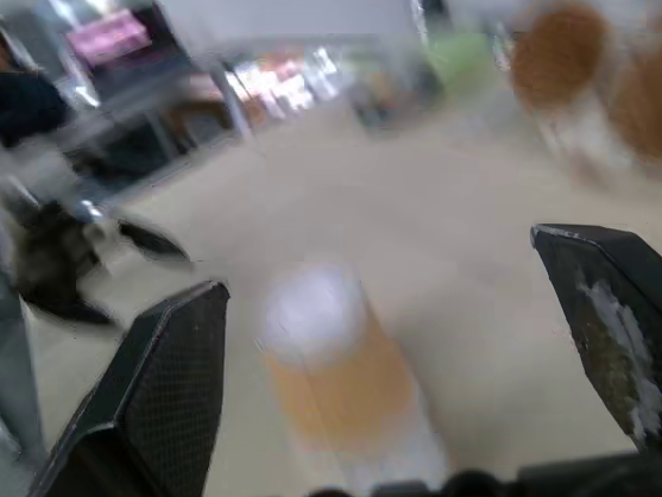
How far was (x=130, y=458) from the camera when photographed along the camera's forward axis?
6.2 cm

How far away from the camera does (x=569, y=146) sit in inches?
15.38

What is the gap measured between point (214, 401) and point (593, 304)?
0.068 meters

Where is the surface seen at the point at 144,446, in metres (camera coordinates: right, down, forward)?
(-0.025, 0.027, 0.064)

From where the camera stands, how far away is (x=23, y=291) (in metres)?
0.307

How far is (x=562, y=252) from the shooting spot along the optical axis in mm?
86

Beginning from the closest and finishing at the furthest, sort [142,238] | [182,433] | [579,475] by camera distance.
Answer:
[579,475] < [182,433] < [142,238]

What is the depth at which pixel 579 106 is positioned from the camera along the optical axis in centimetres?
37.7

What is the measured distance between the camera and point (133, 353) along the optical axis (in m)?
0.070

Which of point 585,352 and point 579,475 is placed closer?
point 579,475

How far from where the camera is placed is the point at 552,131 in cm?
39.3

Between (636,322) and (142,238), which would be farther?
(142,238)

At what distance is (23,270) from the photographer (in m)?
0.307

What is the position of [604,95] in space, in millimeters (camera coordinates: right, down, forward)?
(207, -116, 348)

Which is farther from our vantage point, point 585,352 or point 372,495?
point 585,352

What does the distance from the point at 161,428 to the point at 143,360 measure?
1.0 cm

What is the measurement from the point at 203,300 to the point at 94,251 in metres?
0.284

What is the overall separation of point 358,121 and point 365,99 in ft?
0.156

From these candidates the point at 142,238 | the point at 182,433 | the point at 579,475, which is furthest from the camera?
the point at 142,238

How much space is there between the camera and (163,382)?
70mm

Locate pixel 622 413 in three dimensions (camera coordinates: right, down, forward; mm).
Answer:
(46, 26, 73)

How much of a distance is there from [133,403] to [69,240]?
305 millimetres
